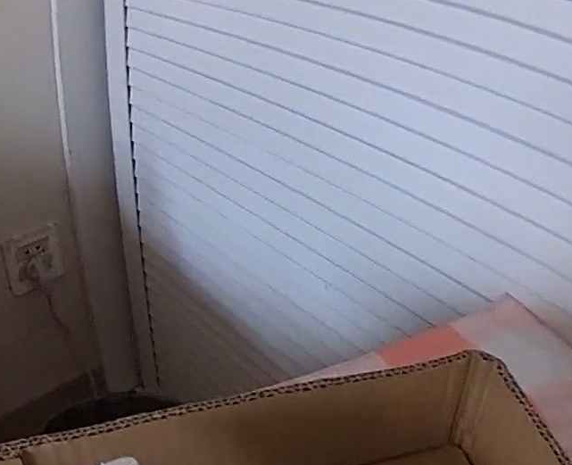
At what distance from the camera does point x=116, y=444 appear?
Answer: 257 millimetres.
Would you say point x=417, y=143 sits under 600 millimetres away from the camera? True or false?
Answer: True.
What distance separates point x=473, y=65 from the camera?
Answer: 419 millimetres.
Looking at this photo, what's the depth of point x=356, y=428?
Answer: 296 millimetres.
